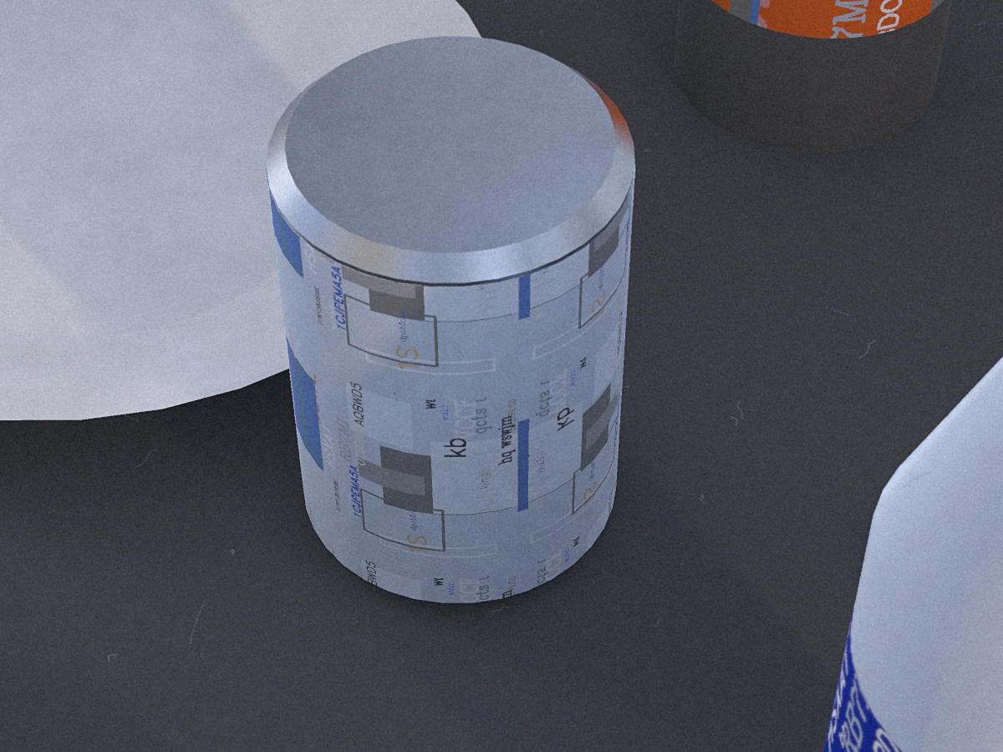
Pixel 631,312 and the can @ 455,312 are 14 cm apart.
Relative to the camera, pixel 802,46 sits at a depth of 54 cm.
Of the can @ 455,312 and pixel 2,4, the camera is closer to the can @ 455,312.
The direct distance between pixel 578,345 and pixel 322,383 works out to 5 cm.
